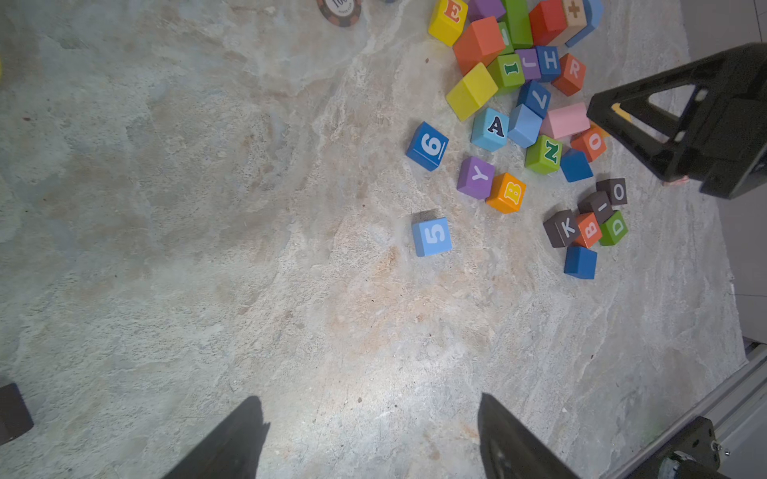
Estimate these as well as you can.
**What move in the plane normal to the approach direction makes the tool tip face the cube near [475, 88] head-on?
(A) 9 centimeters right and 10 centimeters down
(B) 9 centimeters left and 10 centimeters down
(C) 9 centimeters right and 10 centimeters up
(D) 9 centimeters left and 10 centimeters up**
C

**would 50 centimeters of forward travel leave the gripper short of the plain pink block
(A) Yes
(B) No**
B

**How much should the claw move across and up or down to aim at the plain pink block?
(A) 21 centimeters right and 7 centimeters up
(B) 21 centimeters left and 7 centimeters up
(C) 21 centimeters right and 7 centimeters down
(D) 21 centimeters left and 7 centimeters down**
A

**How far is it, along the gripper's heading, from the fingertips to the cube near [475, 88]?
(A) 13 centimeters
(B) 22 centimeters
(C) 7 centimeters
(D) 38 centimeters**
B

